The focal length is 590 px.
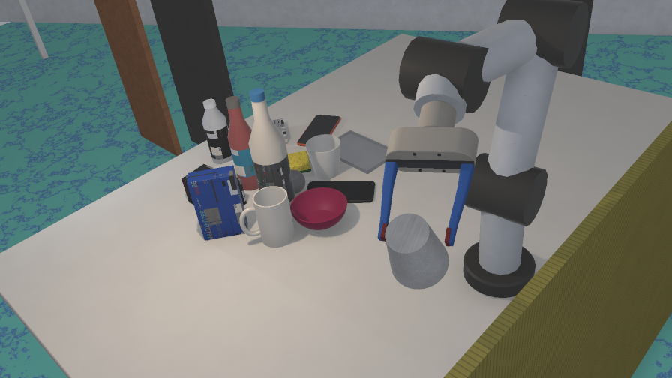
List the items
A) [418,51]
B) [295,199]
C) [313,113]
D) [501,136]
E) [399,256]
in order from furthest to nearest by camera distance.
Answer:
[313,113], [295,199], [501,136], [418,51], [399,256]

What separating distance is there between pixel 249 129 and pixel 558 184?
0.704m

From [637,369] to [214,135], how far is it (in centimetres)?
136.0

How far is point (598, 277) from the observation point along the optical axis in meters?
0.940

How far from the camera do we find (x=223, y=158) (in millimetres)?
1506

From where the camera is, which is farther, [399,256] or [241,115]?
[241,115]

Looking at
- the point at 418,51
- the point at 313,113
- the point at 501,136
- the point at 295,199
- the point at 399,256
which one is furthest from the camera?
the point at 313,113

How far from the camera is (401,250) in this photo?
707mm

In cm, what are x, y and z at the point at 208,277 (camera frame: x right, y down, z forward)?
(-25.7, 17.7, 118.0)

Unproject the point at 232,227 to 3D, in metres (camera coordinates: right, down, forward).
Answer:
(-0.222, 0.083, 1.264)

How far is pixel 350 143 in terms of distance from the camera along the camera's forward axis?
152.7 cm

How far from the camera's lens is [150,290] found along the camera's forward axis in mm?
1166

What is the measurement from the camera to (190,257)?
48.55 inches

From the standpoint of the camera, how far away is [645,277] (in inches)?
49.56

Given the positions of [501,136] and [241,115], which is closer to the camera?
[501,136]

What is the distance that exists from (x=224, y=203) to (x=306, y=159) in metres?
0.294

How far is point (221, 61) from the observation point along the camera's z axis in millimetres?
2457

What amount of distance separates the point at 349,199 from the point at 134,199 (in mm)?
530

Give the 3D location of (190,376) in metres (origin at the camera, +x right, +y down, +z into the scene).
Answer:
(-0.244, 0.316, 0.987)

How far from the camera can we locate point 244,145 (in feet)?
4.374

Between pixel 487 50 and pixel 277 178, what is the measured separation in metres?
0.543

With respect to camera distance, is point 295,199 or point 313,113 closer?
point 295,199

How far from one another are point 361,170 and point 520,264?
48.5cm
